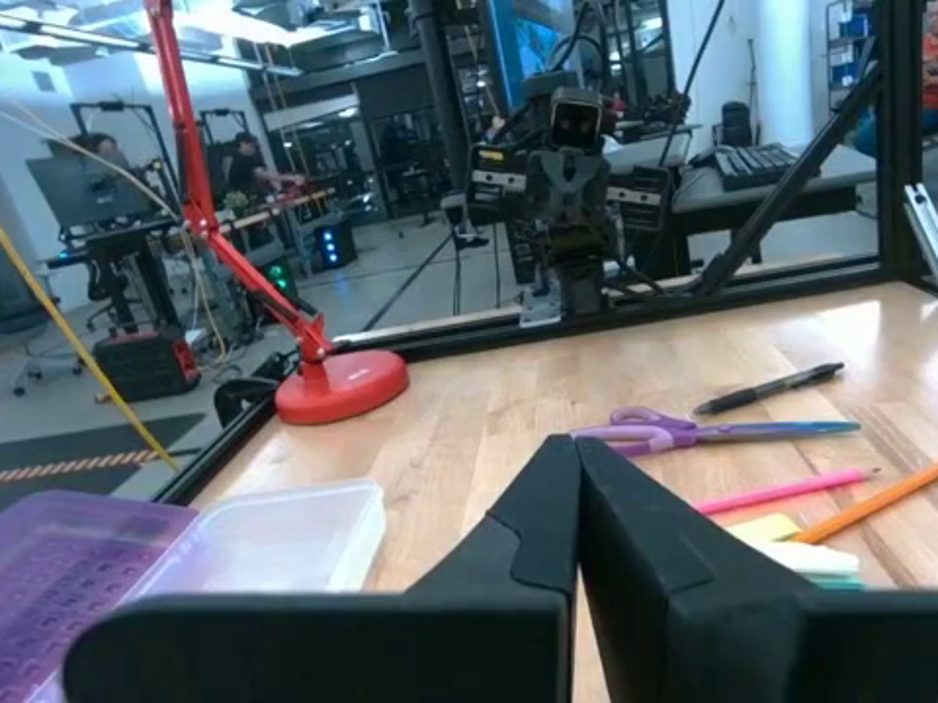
- To put the scissors at (641, 432) dead centre, is aiming the camera a bit more to the left the correct fix?
a. no b. yes
- a. no
- If the arm swaps the places of the scissors at (641, 432) and the pink pencil at (823, 481), which way does the pink pencil at (823, 481) travel in the image, left or right?
a. left b. right
- a. left
- If a grasp were aimed at the exact centre of this view, on which side of the pink pencil at (823, 481) would the gripper close, left or right?
a. left b. right
- a. left
